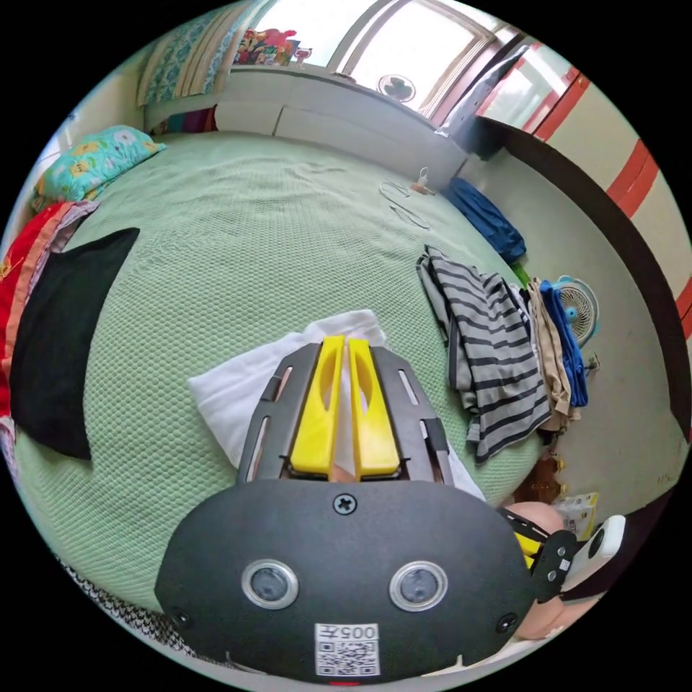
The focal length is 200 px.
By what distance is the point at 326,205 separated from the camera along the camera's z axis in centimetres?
42.3

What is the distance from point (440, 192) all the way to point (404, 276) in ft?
5.04

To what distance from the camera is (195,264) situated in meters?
0.22

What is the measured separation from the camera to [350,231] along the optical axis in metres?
0.39

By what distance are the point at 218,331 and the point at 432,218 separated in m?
0.90

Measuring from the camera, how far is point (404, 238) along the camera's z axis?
0.47m

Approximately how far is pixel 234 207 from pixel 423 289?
1.362ft

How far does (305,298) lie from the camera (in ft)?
0.89

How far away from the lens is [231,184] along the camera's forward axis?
1.118 feet

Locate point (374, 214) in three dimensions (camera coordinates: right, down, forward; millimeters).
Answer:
(77, -380, 491)

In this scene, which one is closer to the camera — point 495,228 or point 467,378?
point 467,378

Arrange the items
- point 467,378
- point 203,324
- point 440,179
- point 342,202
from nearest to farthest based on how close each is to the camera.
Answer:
point 203,324
point 467,378
point 342,202
point 440,179

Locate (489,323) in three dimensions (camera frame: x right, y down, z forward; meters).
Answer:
(0.309, -0.059, 0.376)

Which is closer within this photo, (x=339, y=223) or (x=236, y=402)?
(x=236, y=402)

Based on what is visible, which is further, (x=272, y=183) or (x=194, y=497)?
(x=272, y=183)

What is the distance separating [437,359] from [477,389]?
8.3cm

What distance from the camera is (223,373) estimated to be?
0.565 ft

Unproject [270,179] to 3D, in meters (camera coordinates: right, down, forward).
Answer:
(-0.205, -0.460, 0.406)

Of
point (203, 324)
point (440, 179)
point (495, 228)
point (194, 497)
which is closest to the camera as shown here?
point (194, 497)

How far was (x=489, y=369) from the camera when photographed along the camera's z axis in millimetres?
288

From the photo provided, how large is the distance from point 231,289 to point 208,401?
0.492 feet

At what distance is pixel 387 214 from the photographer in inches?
21.26

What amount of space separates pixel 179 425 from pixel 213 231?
0.30 meters
